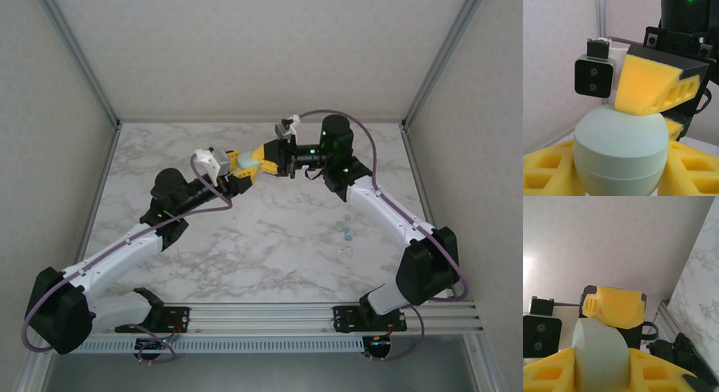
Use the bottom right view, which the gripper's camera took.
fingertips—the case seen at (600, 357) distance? It's 1.6 centimetres.
